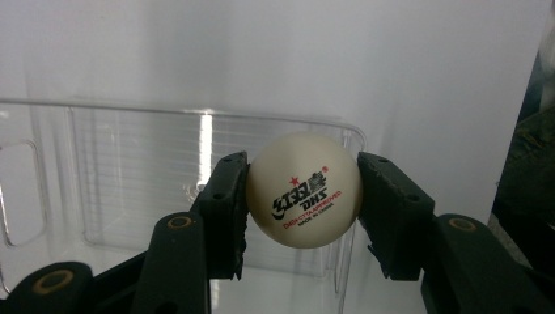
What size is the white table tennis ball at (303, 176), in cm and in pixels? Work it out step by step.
True size ≈ 3.6 cm
Edge pixels: (303, 132), (303, 247)
Apparent size = 247 - 132 = 115 px
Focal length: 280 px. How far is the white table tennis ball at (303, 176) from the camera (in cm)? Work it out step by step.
Depth = focal length · true size / apparent size = 280 · 3.6 / 115 = 8.8 cm
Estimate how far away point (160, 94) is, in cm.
24.2
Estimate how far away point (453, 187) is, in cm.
23.1
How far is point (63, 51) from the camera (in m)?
0.244
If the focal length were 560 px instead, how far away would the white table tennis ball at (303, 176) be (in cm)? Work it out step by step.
Depth = focal length · true size / apparent size = 560 · 3.6 / 115 = 17.5 cm
